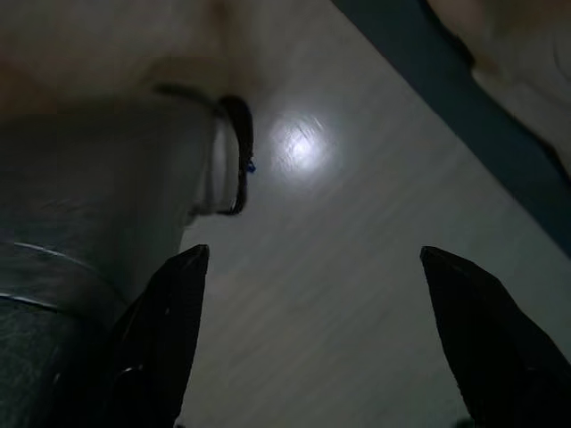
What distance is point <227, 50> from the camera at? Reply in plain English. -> The depth of point <227, 50> is 518 millimetres.
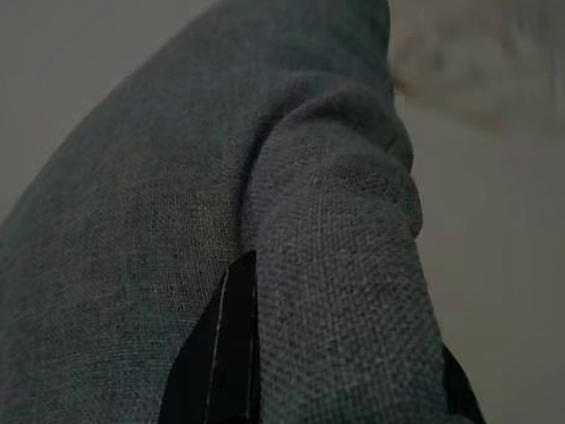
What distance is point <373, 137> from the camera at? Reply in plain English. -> The depth of point <373, 137> is 138 millimetres.
